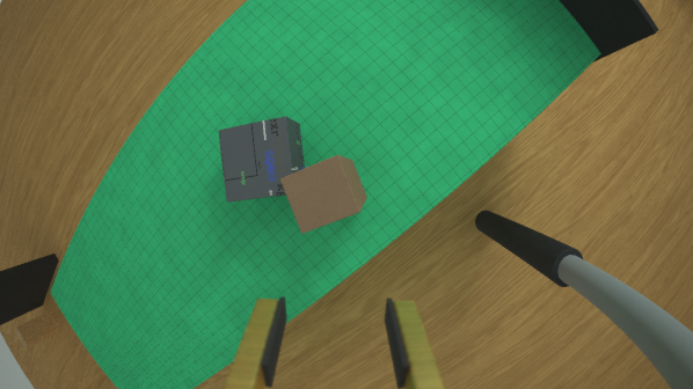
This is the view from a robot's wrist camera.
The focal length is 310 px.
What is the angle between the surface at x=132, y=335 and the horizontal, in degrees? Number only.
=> 0
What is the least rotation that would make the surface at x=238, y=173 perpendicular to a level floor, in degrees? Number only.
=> 90
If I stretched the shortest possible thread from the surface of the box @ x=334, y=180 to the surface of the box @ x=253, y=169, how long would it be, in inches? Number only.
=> 0.6
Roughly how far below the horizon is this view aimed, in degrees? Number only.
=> 82
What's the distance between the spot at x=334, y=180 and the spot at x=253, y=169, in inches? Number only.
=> 7.9
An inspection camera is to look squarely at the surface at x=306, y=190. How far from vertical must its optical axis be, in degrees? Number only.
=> 0
